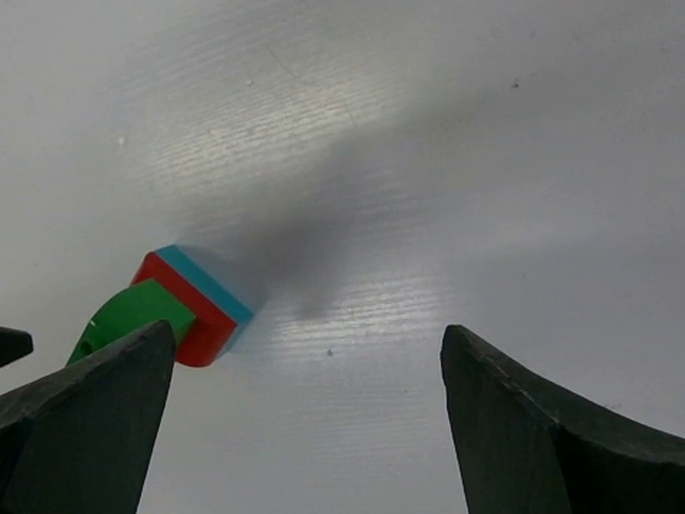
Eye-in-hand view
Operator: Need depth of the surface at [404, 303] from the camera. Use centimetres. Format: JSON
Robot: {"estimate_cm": 28.7}
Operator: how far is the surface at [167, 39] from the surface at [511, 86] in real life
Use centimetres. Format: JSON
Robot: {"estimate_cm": 17.9}
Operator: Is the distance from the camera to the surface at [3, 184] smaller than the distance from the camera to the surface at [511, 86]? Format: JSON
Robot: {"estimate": false}
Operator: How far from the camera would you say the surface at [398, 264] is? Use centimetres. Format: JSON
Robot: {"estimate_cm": 28.4}
